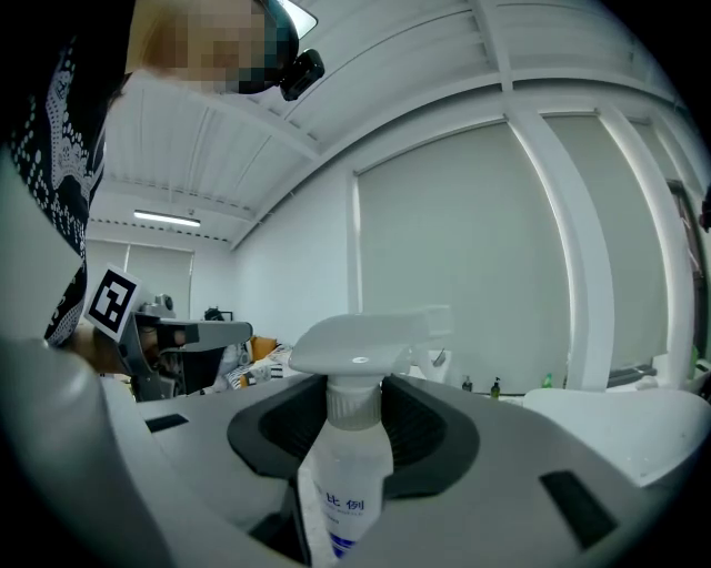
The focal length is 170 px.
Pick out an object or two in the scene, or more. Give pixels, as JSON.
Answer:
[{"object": "spray bottle", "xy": [347, 489]}]

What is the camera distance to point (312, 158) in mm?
1523

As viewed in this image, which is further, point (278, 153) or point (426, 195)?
point (278, 153)

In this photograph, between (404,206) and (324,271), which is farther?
(324,271)

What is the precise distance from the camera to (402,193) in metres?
1.34

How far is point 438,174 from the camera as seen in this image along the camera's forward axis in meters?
1.16

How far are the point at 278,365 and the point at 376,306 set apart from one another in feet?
3.23

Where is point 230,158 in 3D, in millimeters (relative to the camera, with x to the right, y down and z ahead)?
(-1515, -1520, 1454)

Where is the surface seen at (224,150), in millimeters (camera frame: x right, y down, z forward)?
(-1517, -1548, 1329)

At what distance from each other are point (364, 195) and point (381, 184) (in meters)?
0.20

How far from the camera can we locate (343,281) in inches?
55.46

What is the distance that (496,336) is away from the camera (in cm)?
87.5

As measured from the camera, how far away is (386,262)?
4.581 ft

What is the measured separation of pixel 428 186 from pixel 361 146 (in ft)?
2.77

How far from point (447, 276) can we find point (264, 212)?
105.98 inches

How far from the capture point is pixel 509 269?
0.86m

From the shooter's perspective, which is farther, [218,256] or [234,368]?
[218,256]

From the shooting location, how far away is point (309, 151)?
1432 millimetres
